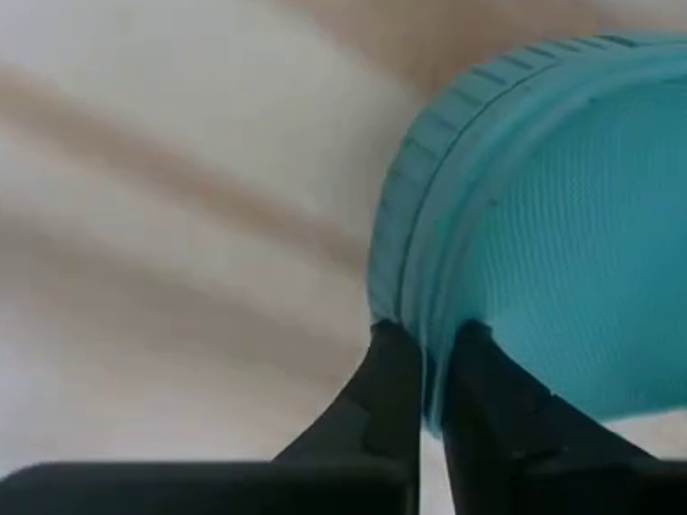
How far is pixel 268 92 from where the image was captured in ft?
0.382

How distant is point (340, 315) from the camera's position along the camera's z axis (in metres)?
0.144

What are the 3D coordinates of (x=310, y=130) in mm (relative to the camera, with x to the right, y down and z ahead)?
(-7, -27, 121)

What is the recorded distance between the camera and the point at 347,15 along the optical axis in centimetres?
11.2

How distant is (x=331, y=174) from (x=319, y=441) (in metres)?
0.074

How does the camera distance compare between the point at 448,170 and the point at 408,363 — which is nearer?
the point at 408,363

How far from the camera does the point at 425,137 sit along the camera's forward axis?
4.66 inches

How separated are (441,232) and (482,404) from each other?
0.038m

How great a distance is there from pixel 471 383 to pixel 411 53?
72mm

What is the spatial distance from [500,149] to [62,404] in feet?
0.371

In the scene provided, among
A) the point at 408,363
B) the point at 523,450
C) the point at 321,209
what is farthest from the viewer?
the point at 321,209

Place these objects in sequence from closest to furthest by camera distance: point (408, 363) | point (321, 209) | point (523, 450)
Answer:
point (523, 450), point (408, 363), point (321, 209)

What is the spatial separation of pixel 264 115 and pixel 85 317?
0.059 meters

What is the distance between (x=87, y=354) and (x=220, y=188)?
49 mm

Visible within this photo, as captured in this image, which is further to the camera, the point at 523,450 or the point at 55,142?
the point at 55,142

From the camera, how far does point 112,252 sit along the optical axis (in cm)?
12.4

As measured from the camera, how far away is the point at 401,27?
0.116 m

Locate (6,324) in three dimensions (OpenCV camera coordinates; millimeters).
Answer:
(-71, 14, 125)

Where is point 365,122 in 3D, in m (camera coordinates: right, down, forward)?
(0.005, -0.029, 0.123)

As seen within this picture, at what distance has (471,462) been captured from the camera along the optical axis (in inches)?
2.99

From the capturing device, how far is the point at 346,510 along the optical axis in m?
0.036

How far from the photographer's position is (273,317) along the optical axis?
14.0 centimetres
